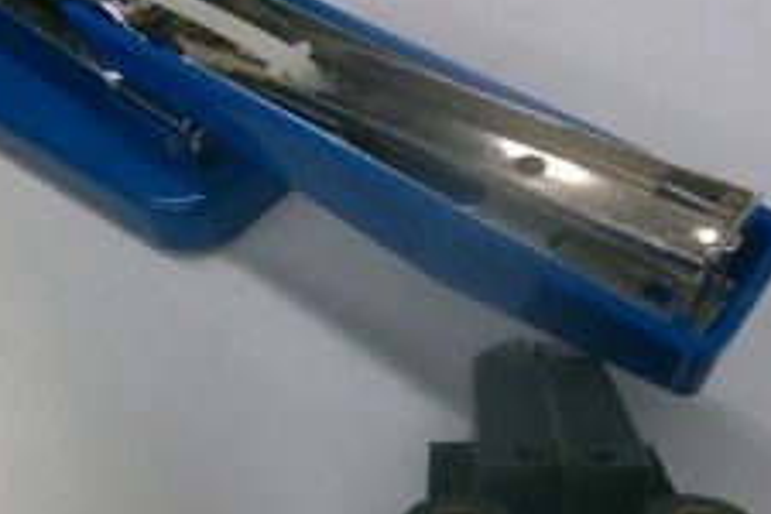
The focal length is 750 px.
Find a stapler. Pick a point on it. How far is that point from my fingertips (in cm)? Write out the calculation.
Where the fingertips would meet: pixel (523, 398), depth ≈ 11.2 cm
Stapler: pixel (145, 70), depth ≈ 11.8 cm
Forward = object depth − fingertip depth = 11.8 − 11.2 = 0.6 cm
Right of the fingertips ≈ -6.0 cm
Down from the fingertips ≈ -5.2 cm
Straight-line distance = √(forward² + right² + down²) = √(0.6² + (-6.0)² + (-5.2)²) = 8.0 cm
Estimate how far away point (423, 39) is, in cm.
16.3
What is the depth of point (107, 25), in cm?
11.6
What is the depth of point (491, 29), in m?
0.165
